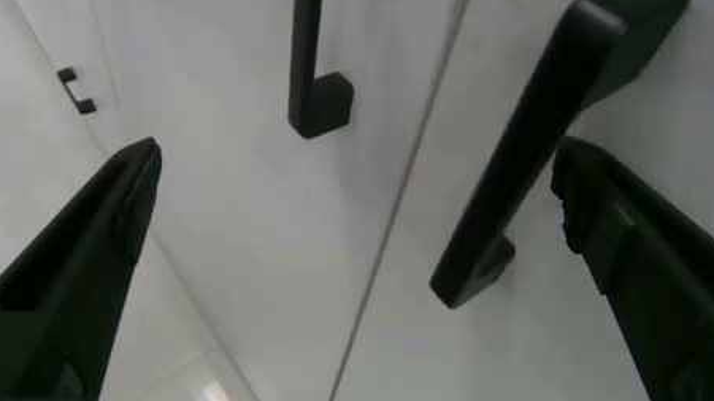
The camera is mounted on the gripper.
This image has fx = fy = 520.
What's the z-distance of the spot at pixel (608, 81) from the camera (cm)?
9
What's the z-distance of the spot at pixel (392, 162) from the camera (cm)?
18
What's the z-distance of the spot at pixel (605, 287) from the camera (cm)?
11
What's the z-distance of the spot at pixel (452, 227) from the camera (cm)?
17
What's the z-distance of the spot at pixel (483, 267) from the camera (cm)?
14
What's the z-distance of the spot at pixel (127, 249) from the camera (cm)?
10
